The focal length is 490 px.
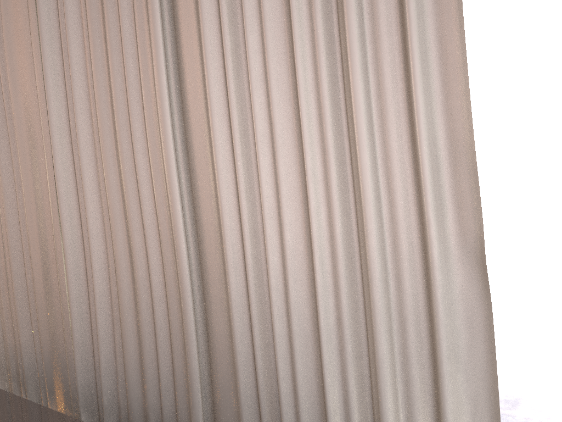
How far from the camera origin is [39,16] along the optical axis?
139 cm

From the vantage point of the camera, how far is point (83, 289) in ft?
4.69

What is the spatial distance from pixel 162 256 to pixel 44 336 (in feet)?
2.14

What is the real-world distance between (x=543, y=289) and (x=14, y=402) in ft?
9.21

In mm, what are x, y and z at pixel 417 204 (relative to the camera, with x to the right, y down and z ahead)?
(233, 30, 826)

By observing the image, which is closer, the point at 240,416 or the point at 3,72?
the point at 240,416

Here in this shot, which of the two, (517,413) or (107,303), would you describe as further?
(517,413)

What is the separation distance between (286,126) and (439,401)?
56 centimetres

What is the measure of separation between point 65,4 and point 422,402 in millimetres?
1308

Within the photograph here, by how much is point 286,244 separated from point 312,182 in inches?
5.4

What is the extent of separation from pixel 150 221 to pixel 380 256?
63cm

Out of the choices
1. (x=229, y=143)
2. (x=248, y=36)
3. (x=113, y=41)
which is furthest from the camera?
(x=113, y=41)

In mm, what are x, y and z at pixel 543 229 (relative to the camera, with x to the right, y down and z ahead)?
(2687, 435, 4985)

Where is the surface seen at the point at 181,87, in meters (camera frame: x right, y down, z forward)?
(-0.23, -0.23, 1.14)

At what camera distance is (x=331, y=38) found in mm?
899

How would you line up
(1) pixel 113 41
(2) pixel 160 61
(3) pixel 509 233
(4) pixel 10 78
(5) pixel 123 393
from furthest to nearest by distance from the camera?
(3) pixel 509 233 → (4) pixel 10 78 → (5) pixel 123 393 → (1) pixel 113 41 → (2) pixel 160 61

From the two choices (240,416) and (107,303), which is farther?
(107,303)

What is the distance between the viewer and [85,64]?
4.43ft

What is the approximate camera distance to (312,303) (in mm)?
953

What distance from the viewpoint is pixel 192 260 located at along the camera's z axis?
3.85 ft

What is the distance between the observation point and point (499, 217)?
6071mm

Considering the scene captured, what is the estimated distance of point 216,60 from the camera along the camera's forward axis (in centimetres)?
105

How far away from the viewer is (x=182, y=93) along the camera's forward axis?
113cm
